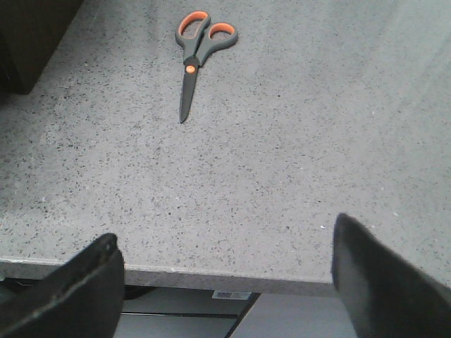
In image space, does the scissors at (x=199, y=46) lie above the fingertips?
yes
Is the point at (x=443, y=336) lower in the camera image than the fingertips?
yes
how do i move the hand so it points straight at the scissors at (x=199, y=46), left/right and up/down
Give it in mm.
36 mm to the left and 52 mm up
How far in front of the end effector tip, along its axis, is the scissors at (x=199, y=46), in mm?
369 mm
